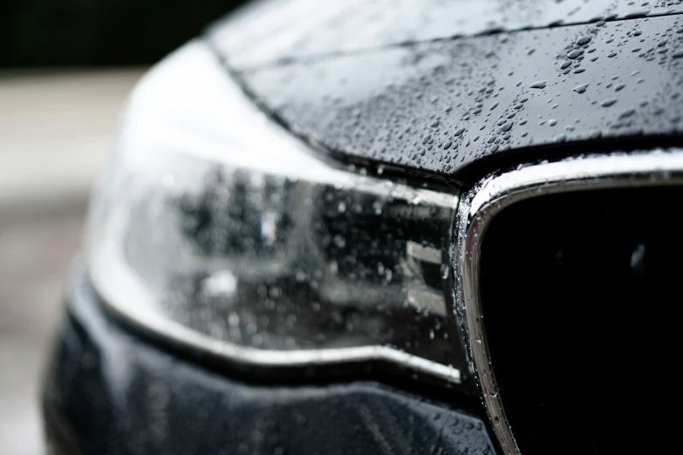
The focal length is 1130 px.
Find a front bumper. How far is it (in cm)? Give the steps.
Pixel: (221, 406)
Opposite edges: (46, 378), (493, 448)
Span in pixels = √((493 - 46)² + (448 - 378)²) = 452 px
Physical span ≈ 50.2 cm
Depth = focal length × physical span / span in pixels = 1130 × 50.2 / 452 = 125.5 cm
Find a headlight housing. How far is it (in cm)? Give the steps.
Pixel: (266, 238)
Opposite edges: (112, 159), (460, 342)
Span in pixels = √((460 - 112)² + (342 - 159)²) = 393 px
Physical span ≈ 44.3 cm
Depth = focal length × physical span / span in pixels = 1130 × 44.3 / 393 = 127.4 cm
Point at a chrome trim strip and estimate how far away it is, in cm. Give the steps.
Pixel: (275, 356)
Opposite edges: (102, 303), (461, 376)
Span in pixels = √((461 - 102)² + (376 - 303)²) = 366 px
Physical span ≈ 40.5 cm
Depth = focal length × physical span / span in pixels = 1130 × 40.5 / 366 = 125.0 cm
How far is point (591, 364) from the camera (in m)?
1.065
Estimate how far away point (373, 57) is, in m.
1.283
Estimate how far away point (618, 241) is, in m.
1.042
